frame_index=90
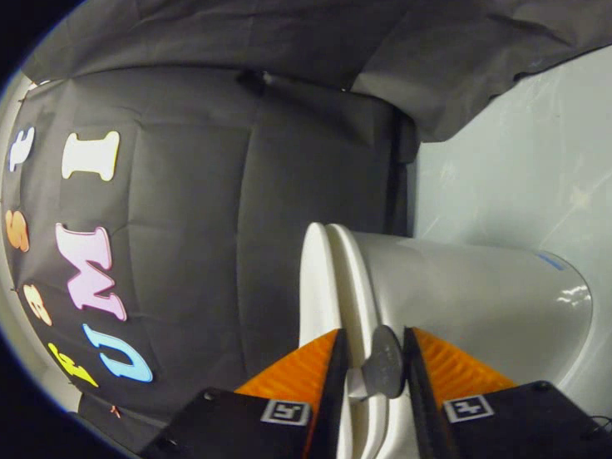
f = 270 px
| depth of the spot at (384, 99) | 65.8 cm |
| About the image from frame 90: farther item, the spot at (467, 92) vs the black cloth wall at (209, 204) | the black cloth wall at (209, 204) |
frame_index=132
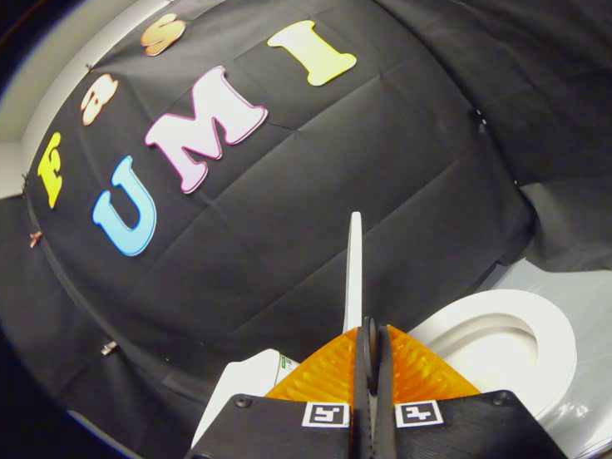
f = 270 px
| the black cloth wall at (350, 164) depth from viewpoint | 68.7 cm |
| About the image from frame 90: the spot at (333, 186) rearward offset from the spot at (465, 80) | 27.5 cm |
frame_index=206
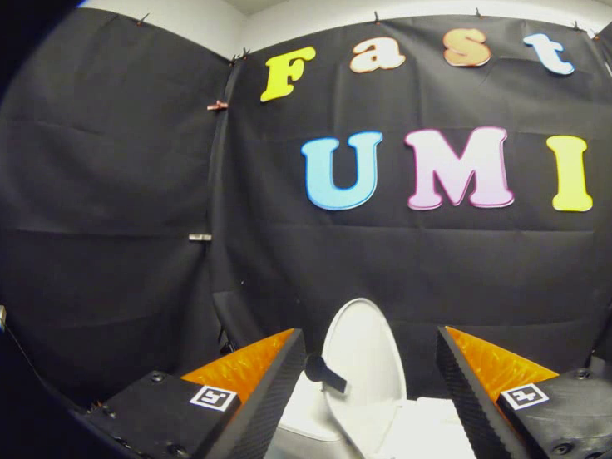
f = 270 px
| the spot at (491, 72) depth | 69.1 cm |
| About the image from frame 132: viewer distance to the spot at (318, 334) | 78.9 cm |
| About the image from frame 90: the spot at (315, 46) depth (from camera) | 53.0 cm |
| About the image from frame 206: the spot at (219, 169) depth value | 126.9 cm |
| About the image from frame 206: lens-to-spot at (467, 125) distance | 74.5 cm |
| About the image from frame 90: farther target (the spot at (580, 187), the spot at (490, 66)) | the spot at (490, 66) |
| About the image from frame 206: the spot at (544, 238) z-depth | 61.4 cm |
